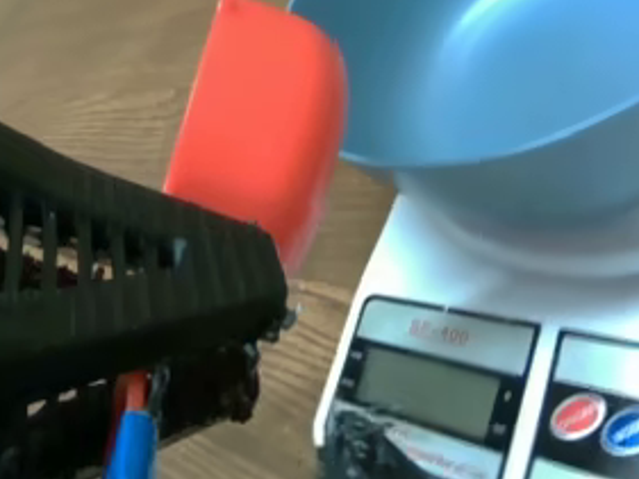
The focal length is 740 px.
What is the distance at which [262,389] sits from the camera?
32.5 centimetres

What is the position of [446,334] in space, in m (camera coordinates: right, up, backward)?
(0.041, -0.032, -0.266)

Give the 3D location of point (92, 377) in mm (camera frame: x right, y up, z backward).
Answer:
(-27, -17, -87)

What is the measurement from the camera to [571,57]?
10.86 inches

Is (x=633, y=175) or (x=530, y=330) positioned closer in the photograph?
(x=633, y=175)

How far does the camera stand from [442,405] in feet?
0.842

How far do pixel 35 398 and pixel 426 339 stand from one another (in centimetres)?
19.9

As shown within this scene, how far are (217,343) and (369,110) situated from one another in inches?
7.90

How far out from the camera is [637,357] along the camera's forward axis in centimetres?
22.9

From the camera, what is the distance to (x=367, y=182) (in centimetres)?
35.6

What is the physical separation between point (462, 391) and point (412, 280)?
4.6 centimetres

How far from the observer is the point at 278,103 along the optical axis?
0.410ft

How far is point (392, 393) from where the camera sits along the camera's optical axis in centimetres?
26.9

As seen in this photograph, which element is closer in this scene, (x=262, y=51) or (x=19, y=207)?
(x=19, y=207)

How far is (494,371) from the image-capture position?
0.823 ft

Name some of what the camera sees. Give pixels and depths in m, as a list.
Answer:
- white scale (599, 418): 0.228 m

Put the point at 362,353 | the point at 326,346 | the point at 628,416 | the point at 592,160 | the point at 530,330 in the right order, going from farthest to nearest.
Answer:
the point at 326,346 → the point at 362,353 → the point at 530,330 → the point at 628,416 → the point at 592,160

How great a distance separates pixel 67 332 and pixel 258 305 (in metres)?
0.028
